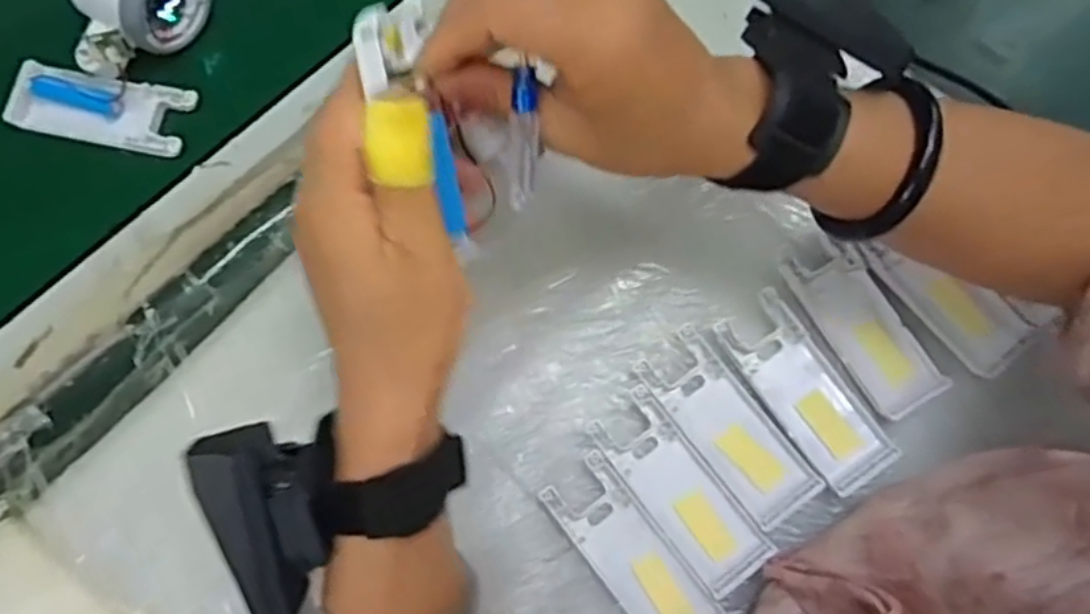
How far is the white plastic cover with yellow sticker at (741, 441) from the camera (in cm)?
42.2
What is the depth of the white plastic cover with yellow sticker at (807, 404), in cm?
42.0
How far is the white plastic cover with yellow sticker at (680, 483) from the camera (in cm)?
41.4
